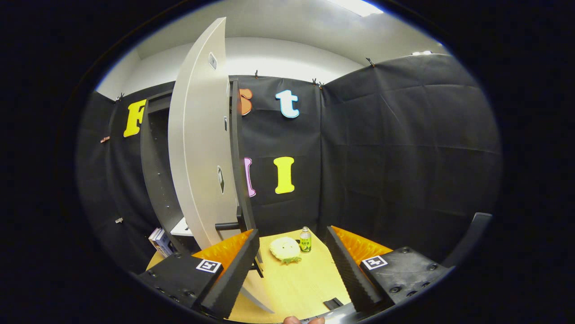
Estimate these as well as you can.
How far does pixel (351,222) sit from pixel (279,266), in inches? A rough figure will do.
Straight line: 25in.

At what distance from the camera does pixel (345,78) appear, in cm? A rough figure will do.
Roughly 79cm from the viewpoint.

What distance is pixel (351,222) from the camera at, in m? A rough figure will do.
Pixel (351,222) sits about 0.99m away.

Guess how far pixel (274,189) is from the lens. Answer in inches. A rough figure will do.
42in or so.

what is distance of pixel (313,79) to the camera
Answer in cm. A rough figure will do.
107cm or so.

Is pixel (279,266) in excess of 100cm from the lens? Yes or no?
no

